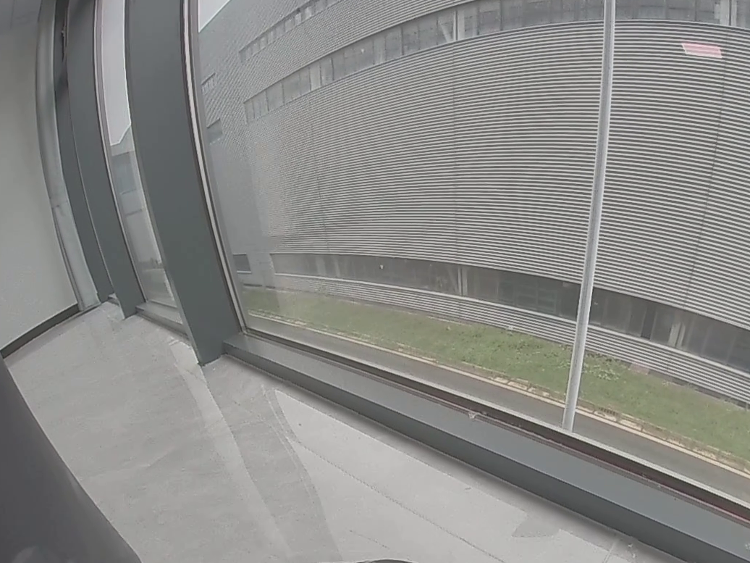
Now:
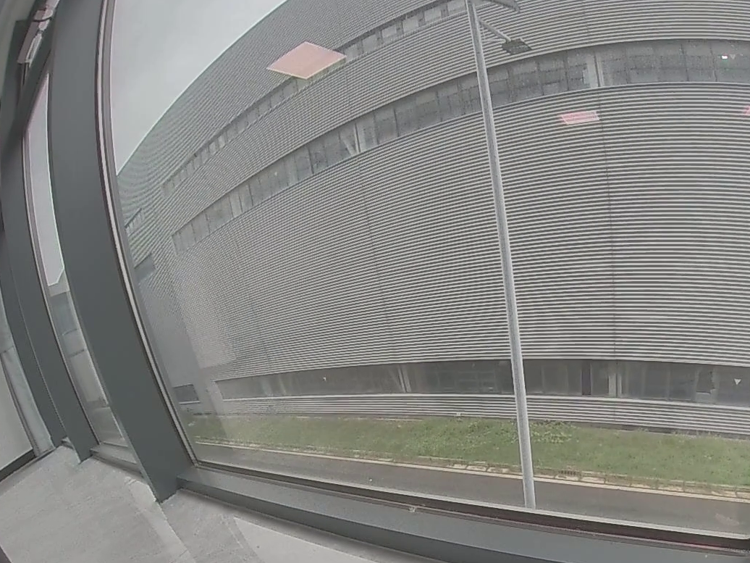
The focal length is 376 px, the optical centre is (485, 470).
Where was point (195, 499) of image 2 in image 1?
[239, 366]
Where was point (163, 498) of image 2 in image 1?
[205, 362]
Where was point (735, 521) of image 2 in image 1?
out of view
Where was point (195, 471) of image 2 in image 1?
[242, 338]
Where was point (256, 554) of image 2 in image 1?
[297, 432]
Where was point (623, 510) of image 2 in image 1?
[696, 469]
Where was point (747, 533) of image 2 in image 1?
out of view
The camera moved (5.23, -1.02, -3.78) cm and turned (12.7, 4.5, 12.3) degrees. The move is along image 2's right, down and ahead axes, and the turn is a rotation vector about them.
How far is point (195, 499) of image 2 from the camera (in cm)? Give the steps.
In image 1: (239, 366)
Lens distortion: too large to triangulate
Depth by eye ~ 86.8 cm
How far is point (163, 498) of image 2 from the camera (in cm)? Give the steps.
In image 1: (205, 362)
Lens distortion: too large to triangulate
Depth by eye ~ 89.3 cm
